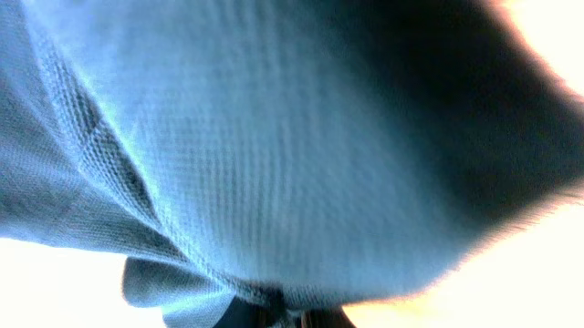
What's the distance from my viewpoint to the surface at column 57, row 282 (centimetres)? Maybe 15.5 cm.
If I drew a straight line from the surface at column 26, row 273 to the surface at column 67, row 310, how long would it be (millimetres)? approx 31 mm
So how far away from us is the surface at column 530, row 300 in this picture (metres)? Somewhere near 0.084 m.
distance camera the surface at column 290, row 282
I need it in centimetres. That's 7.3 cm.
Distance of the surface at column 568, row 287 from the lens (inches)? Estimated at 3.1 in.
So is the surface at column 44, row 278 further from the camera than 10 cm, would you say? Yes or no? yes
